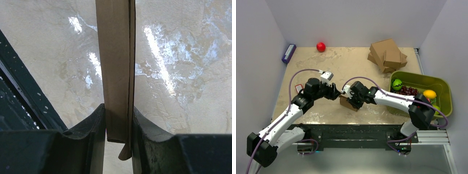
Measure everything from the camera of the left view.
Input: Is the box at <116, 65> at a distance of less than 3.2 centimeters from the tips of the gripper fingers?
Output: no
